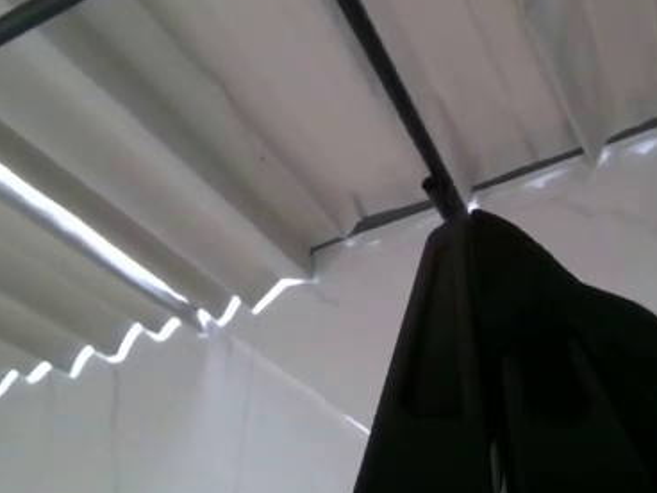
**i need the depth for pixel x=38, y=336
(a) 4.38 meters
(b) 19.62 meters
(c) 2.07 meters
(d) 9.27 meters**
c

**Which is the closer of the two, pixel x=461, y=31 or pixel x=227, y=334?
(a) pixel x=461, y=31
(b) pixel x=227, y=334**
a

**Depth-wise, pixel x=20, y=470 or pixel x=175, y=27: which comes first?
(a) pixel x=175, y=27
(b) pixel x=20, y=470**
a

